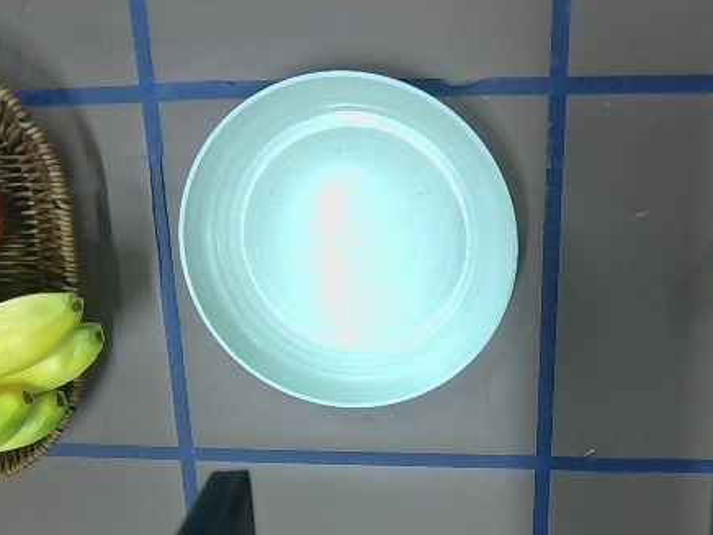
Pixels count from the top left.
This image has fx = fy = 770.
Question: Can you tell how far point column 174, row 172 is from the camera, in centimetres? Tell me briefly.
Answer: From where the picture was taken, point column 174, row 172 is about 47.6 cm away.

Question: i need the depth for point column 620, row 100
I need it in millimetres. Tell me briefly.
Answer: In this image, the depth of point column 620, row 100 is roughly 422 mm.

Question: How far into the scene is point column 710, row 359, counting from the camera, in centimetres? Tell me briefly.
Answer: Point column 710, row 359 is at a depth of 44.9 cm.

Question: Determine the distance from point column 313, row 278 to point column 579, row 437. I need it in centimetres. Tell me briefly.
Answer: A string stretched from point column 313, row 278 to point column 579, row 437 would measure 19.7 cm.

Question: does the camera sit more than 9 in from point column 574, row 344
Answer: yep

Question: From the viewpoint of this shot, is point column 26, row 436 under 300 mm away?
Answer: nope

